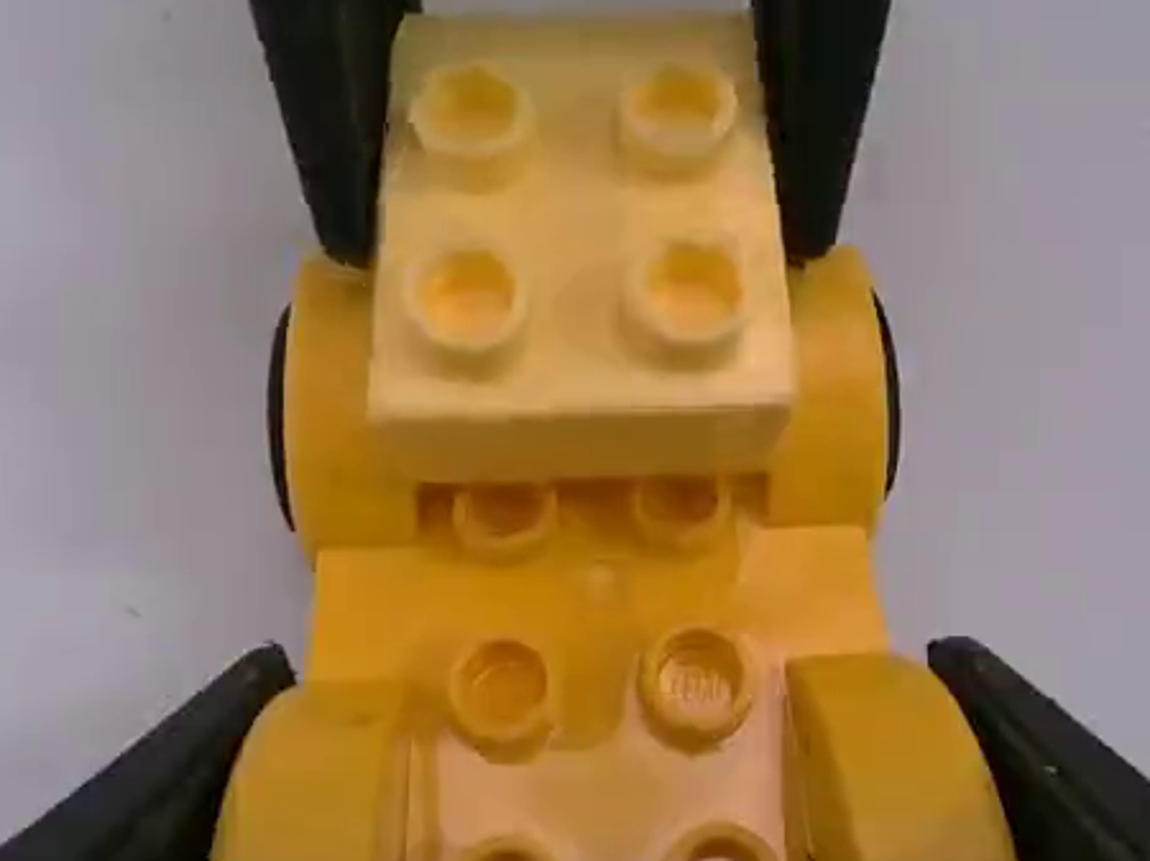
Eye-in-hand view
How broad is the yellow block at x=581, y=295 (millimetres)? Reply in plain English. The span of the yellow block at x=581, y=295 from edge to edge is 32 millimetres.
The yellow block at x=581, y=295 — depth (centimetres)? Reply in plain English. The yellow block at x=581, y=295 has a depth from the camera of 7.8 centimetres.
